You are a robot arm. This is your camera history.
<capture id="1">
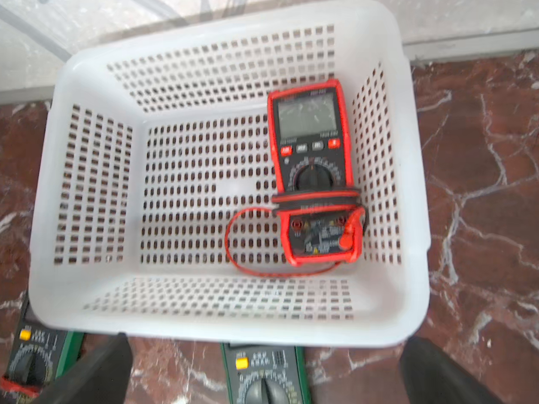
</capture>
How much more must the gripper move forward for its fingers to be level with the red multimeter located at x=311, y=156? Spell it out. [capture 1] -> eight inches
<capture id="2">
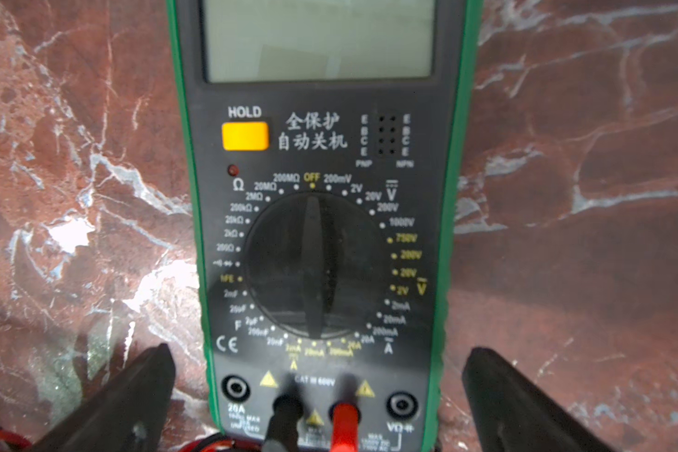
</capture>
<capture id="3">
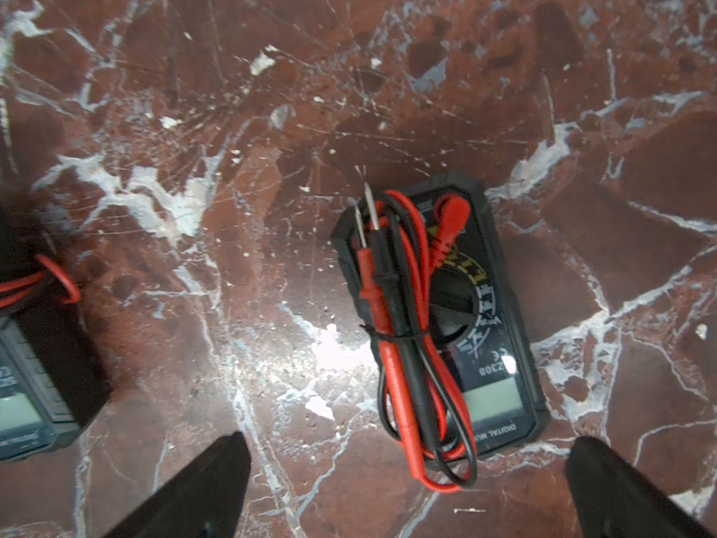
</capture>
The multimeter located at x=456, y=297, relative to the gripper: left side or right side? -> right
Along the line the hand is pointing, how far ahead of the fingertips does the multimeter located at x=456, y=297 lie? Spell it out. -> two inches
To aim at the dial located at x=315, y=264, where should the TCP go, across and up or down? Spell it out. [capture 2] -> left by zero inches; up by one inch
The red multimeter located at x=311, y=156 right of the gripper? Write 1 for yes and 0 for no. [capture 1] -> 1
